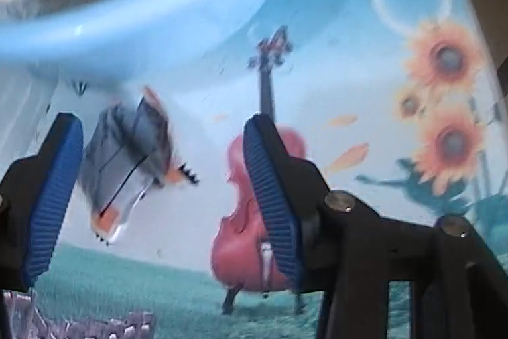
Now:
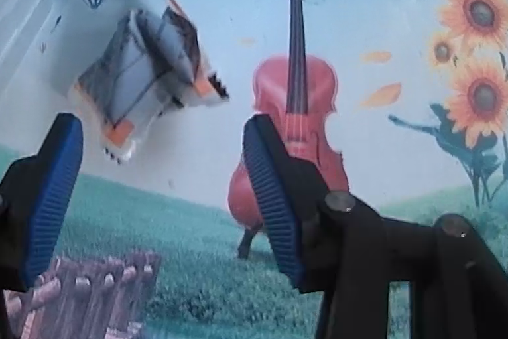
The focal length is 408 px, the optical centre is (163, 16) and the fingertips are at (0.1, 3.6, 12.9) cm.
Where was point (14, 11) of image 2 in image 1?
[7, 104]
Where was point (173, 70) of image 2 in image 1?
[150, 158]
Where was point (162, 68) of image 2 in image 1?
[140, 156]
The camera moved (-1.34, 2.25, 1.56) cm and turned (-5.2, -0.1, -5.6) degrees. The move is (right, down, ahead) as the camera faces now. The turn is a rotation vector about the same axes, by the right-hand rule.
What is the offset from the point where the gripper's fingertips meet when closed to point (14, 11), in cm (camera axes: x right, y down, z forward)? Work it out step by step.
Match in image 1: (7, 104)
Lens distortion: too large to triangulate
Estimated depth: about 18.0 cm
Right of the camera: about -6.9 cm
Down from the camera: about -0.2 cm
From the fingertips = (right, down, depth) - fingertips = (-6.9, -0.2, 18.0) - (0.1, 3.6, 12.9) = (-7.0, -3.8, 5.1) cm
Between the fingers? no
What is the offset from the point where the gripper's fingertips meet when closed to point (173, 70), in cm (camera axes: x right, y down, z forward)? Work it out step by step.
Match in image 1: (150, 158)
Lens distortion: too large to triangulate
Estimated depth: about 13.9 cm
Right of the camera = (x - centre x) * depth / focal length = (173 - 163) * 13.9 / 408 = 0.3 cm
Down from the camera = (y - centre y) * depth / focal length = (70 - 16) * 13.9 / 408 = 1.8 cm
From the fingertips = (right, down, depth) - fingertips = (0.3, 1.8, 13.9) - (0.1, 3.6, 12.9) = (0.2, -1.8, 1.0) cm
Between the fingers? maybe
